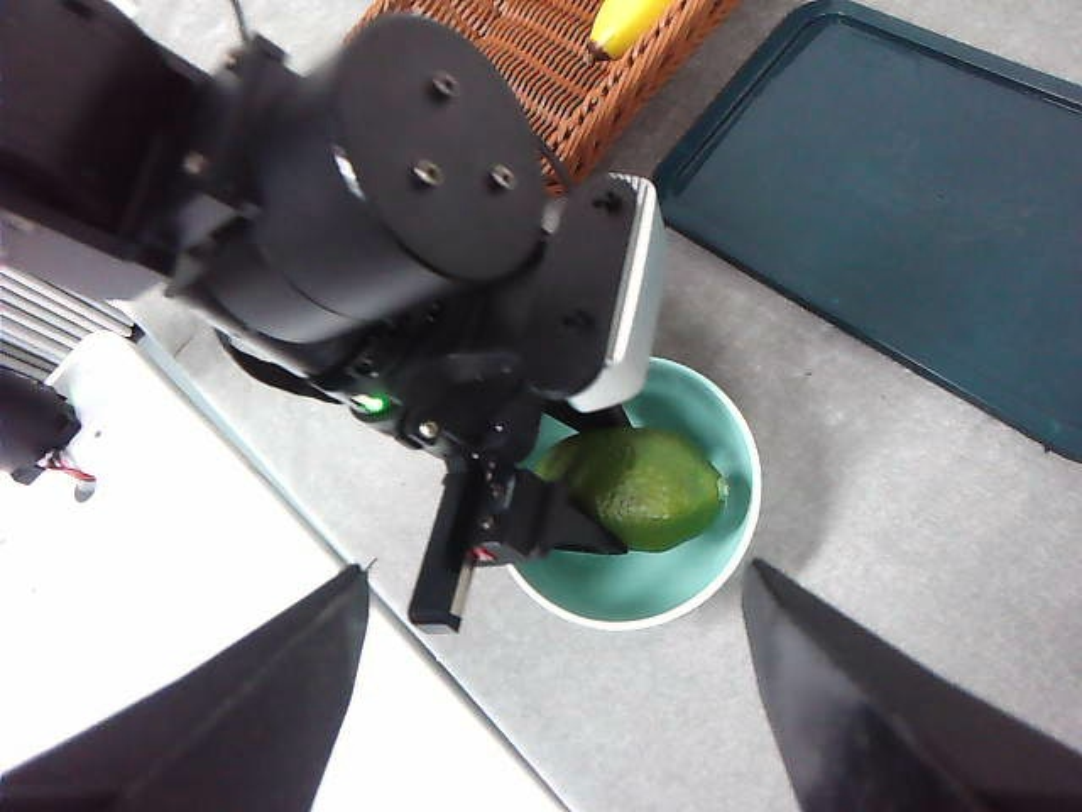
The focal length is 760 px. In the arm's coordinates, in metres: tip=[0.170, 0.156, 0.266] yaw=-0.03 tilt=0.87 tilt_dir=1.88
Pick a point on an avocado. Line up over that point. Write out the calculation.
Avocado: pixel (643, 488)
Spot straight below the gripper: (754, 696)
Error right in the image ≈ -0.025 m
Error up in the image ≈ 0.072 m
Image right, in the arm's axes = (cos(yaw), sin(yaw)) = (cos(-0.03), sin(-0.03)) = (1.000, -0.030)
Image up, in the arm's axes = (-sin(yaw), cos(yaw)) = (0.030, 1.000)
Move = error right · image right + error up · image up = -0.025 · (1.000, -0.030) + 0.072 · (0.030, 1.000) = (-0.023, 0.073) m
Target = tip + move = (0.170, 0.156) + (-0.023, 0.073) = (0.147, 0.229) m
Length of the move = √((-0.023)² + 0.073²) = 0.077 m
Lined up already (within 0.02 m)? 0.077 ≥ 0.02, so no
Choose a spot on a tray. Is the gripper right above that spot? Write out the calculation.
Tray: pixel (896, 203)
Spot straight below the gripper: (754, 696)
Error right in the image ≈ 0.094 m
Error up in the image ≈ 0.231 m
Image right, in the arm's axes = (cos(yaw), sin(yaw)) = (cos(-0.03), sin(-0.03)) = (1.000, -0.030)
Image up, in the arm's axes = (-sin(yaw), cos(yaw)) = (0.030, 1.000)
Move = error right · image right + error up · image up = 0.094 · (1.000, -0.030) + 0.231 · (0.030, 1.000) = (0.101, 0.228) m
Target = tip + move = (0.170, 0.156) + (0.101, 0.228) = (0.271, 0.384) m
Length of the move = √(0.101² + 0.228²) = 0.249 m
Lined up (within 0.02 m)? 0.249 ≥ 0.02, so no
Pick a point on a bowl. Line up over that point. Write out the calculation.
Bowl: pixel (710, 560)
Spot straight below the gripper: (754, 696)
Error right in the image ≈ -0.008 m
Error up in the image ≈ 0.052 m
Image right, in the arm's axes = (cos(yaw), sin(yaw)) = (cos(-0.03), sin(-0.03)) = (1.000, -0.030)
Image up, in the arm's axes = (-sin(yaw), cos(yaw)) = (0.030, 1.000)
Move = error right · image right + error up · image up = -0.008 · (1.000, -0.030) + 0.052 · (0.030, 1.000) = (-0.006, 0.052) m
Target = tip + move = (0.170, 0.156) + (-0.006, 0.052) = (0.164, 0.208) m
Length of the move = √((-0.006)² + 0.052²) = 0.052 m
Lined up already (within 0.02 m)? 0.052 ≥ 0.02, so no
